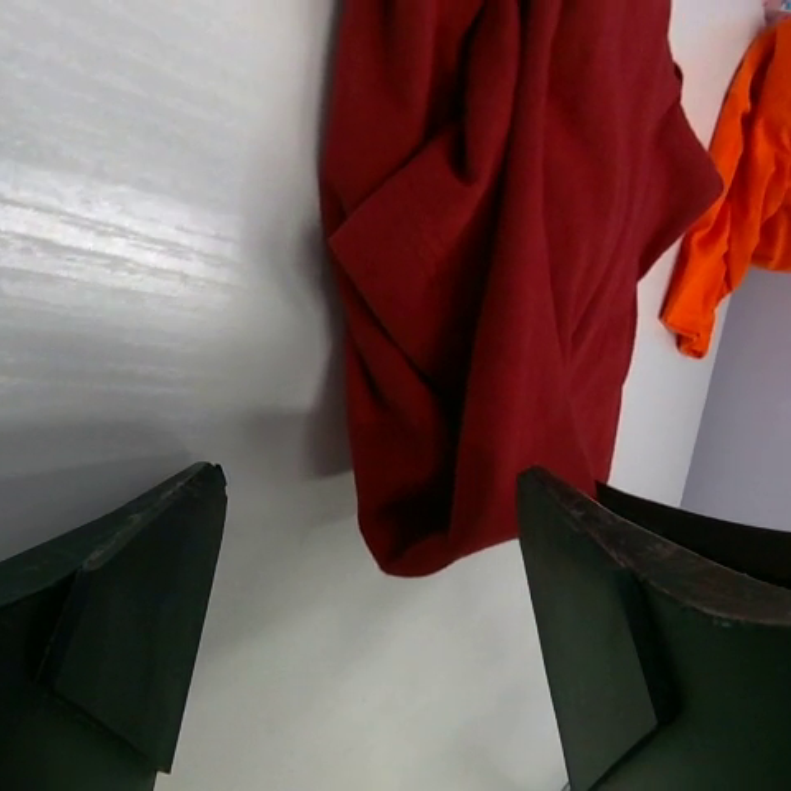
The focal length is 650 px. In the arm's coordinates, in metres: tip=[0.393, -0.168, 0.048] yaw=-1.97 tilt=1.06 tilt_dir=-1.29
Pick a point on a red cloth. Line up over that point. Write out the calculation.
Red cloth: pixel (514, 160)
Where the gripper would land: (254, 440)
Offset right in the image ≈ 0.058 m
Offset up in the image ≈ 0.070 m
Image right, in the arm's axes = (cos(yaw), sin(yaw)) = (cos(-1.97), sin(-1.97)) = (-0.389, -0.921)
Image up, in the arm's axes = (-sin(yaw), cos(yaw)) = (0.921, -0.389)
Move = offset right × image right + offset up × image up = 0.058 × (-0.389, -0.921) + 0.070 × (0.921, -0.389) = (0.042, -0.081) m
Goal = tip + move = (0.393, -0.168) + (0.042, -0.081) = (0.435, -0.249) m
Length of the move = √(0.042² + (-0.081)²) = 0.091 m
Lined up to begin with (within 0.02 m)? 0.091 ≥ 0.02, so no
